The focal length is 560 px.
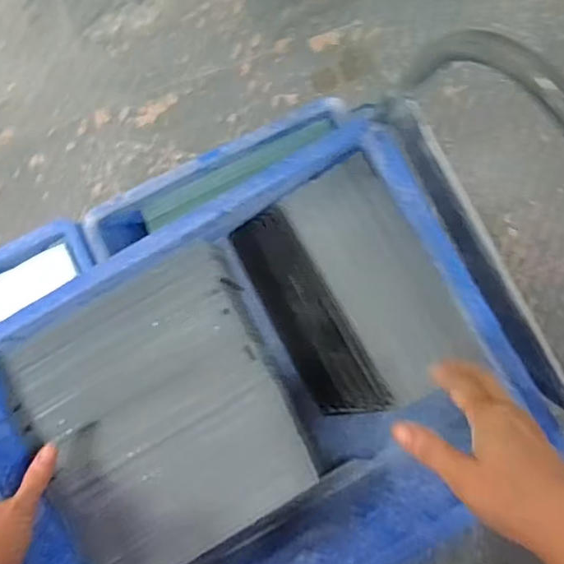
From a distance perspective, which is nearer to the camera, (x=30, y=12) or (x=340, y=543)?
(x=340, y=543)

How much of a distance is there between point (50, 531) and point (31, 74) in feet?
2.998

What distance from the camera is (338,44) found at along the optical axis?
107.8cm

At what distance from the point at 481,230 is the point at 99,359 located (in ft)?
1.264

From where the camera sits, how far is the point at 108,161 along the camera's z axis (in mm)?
1143

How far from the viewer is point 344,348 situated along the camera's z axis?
23.80 inches

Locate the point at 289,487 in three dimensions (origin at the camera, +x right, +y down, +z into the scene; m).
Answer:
(0.009, 0.184, 0.581)

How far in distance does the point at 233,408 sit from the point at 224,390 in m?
0.019

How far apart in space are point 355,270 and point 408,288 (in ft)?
0.177

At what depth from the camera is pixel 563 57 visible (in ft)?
3.415

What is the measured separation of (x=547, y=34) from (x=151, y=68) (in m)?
0.829

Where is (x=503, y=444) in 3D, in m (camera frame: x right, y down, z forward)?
(0.140, 0.096, 0.376)

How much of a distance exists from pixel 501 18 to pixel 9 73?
1044 millimetres

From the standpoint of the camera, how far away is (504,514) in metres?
0.364

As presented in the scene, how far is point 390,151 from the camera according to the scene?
1.630 ft

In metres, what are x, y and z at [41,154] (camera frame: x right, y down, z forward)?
(-0.505, -0.274, 1.157)

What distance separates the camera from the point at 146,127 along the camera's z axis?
3.707ft

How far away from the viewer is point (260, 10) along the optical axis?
108.7 centimetres

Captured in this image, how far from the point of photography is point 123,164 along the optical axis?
1.133 meters
